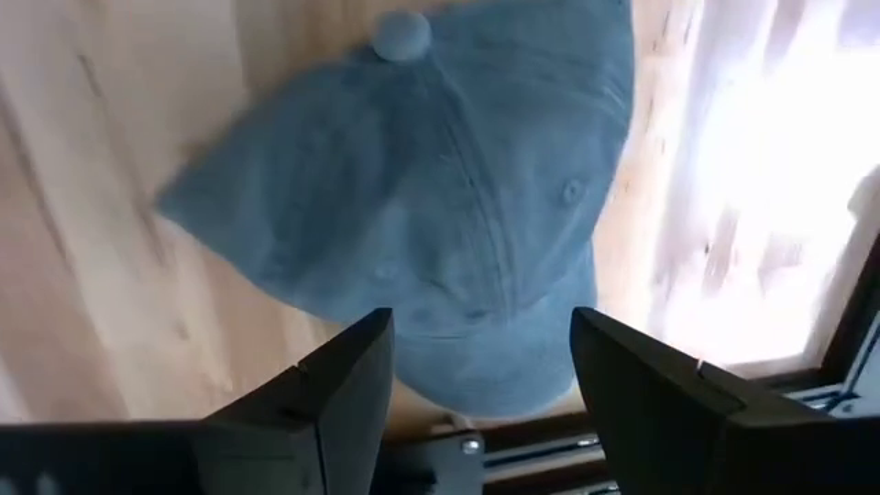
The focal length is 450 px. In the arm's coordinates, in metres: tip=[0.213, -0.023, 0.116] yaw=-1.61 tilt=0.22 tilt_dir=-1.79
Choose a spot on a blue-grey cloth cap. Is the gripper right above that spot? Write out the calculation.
Blue-grey cloth cap: pixel (440, 206)
Where the gripper would land: (432, 219)
Offset right in the image ≈ 0.004 m
Offset up in the image ≈ 0.005 m
Image right, in the arm's axes = (cos(yaw), sin(yaw)) = (cos(-1.61), sin(-1.61)) = (-0.039, -0.999)
Image up, in the arm's axes = (-sin(yaw), cos(yaw)) = (0.999, -0.039)
Move = offset right · image right + offset up · image up = 0.004 · (-0.039, -0.999) + 0.005 · (0.999, -0.039) = (0.005, -0.004) m
Goal = tip + move = (0.213, -0.023) + (0.005, -0.004) = (0.218, -0.027) m
Distance to move = √(0.005² + (-0.004)²) = 0.006 m
Lined up (within 0.02 m)? 0.006 < 0.02, so yes
